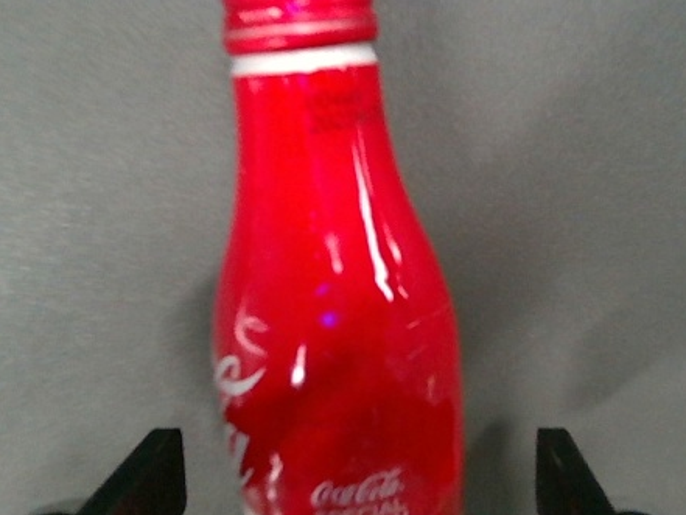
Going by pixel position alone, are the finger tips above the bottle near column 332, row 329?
No.

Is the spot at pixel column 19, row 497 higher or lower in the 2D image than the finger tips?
In the 2D image, the spot at pixel column 19, row 497 appears lower than the finger tips.

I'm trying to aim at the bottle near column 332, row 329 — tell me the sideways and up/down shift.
It needs 0.000 m to the left and 0.043 m up.

